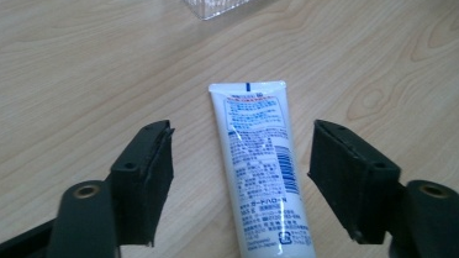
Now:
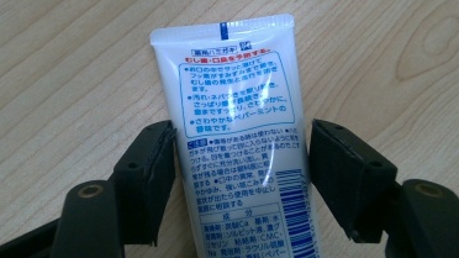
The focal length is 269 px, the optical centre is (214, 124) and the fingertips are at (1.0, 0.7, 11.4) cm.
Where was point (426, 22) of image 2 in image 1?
[363, 91]
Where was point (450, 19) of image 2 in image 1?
[376, 91]
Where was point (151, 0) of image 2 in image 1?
[209, 72]
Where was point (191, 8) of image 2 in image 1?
[230, 77]
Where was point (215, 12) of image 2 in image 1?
[243, 79]
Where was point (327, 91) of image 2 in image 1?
[306, 123]
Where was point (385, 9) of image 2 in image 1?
[338, 83]
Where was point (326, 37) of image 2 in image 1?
[304, 95]
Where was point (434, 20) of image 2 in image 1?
[367, 90]
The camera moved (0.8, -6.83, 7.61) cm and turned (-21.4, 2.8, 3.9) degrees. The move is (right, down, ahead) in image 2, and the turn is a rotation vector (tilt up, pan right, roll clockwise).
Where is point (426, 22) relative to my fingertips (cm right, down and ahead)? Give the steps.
Same point in image 1: (363, 91)
Lens distortion: small
Without the rotation = (363, 91) rotated by (21.4, -2.8, -3.9) degrees = (358, -30)
Parallax in x = 358 - 426 = -68 px
Pixels from centre = 358 - 214 = 144 px
Depth = (focal length * move right - pixels from centre * move ahead) / parallax = (269 * 0.8 - 144 * 7.61) / (-68) = (215.2 - 1095.84) / (-68) = -880.64 / (-68) = 13.0 cm
Right of the camera = (x - centre x) * depth / focal length = (426 - 214) * 13.0 / 269 = 10.2 cm
Down from the camera = (y - centre y) * depth / focal length = (22 - 124) * 13.0 / 269 = -4.9 cm
Offset = (right, down, depth) - fingertips = (10.2, -4.9, 13.0) - (1.0, 0.7, 11.4) = (9.2, -5.6, 1.6) cm
If I closed now, would that point be between the fingertips? no
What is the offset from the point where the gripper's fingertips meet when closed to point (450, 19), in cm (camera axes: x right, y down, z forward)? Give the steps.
Same point in image 1: (376, 91)
Lens distortion: small
Without the rotation = (376, 91) rotated by (21.4, -2.8, -3.9) degrees = (372, -31)
Parallax in x = 372 - 450 = -78 px
Pixels from centre = 372 - 214 = 158 px
Depth = (focal length * move right - pixels from centre * move ahead) / parallax = (269 * 0.8 - 158 * 7.61) / (-78) = (215.2 - 1202.38) / (-78) = -987.18 / (-78) = 12.7 cm
Right of the camera ~ 11.3 cm
Down from the camera ~ -5.0 cm
Offset = (right, down, depth) - fingertips = (11.3, -5.0, 12.7) - (1.0, 0.7, 11.4) = (10.3, -5.7, 1.3) cm
If I closed now, would that point be between the fingertips? no
